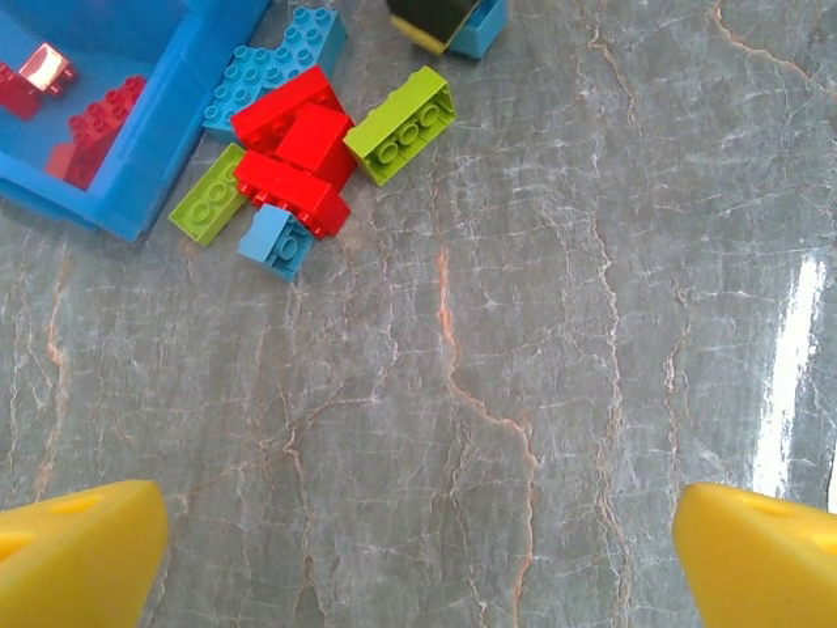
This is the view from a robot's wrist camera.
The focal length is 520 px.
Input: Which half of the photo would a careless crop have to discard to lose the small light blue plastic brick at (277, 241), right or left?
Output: Left.
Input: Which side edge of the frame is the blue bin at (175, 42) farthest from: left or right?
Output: Right.
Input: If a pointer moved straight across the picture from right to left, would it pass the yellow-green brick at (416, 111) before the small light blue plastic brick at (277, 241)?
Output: Yes.
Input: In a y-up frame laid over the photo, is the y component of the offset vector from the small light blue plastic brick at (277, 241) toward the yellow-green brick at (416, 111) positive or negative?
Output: Positive.
